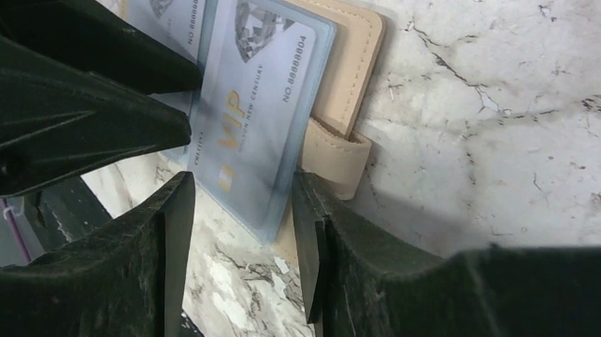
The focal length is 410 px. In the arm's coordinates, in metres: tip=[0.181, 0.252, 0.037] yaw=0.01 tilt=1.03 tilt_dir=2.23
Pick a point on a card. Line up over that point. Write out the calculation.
Card: at (261, 43)
Spot straight below the gripper: (274, 171)
Error right in the image ~ -0.004 m
Error up in the image ~ 0.050 m
Image right, in the arm's axes = (cos(yaw), sin(yaw)) = (cos(0.01), sin(0.01)) = (1.000, 0.010)
Image up, in the arm's axes = (-sin(yaw), cos(yaw)) = (-0.010, 1.000)
Move = error right * image right + error up * image up = -0.004 * (1.000, 0.010) + 0.050 * (-0.010, 1.000) = (-0.005, 0.050) m
Target = tip + move = (0.181, 0.252) + (-0.005, 0.050) = (0.176, 0.302) m
Length of the move = sqrt((-0.005)**2 + 0.050**2) = 0.050 m
Lined up to begin with (within 0.02 m)? 0.050 >= 0.02, so no
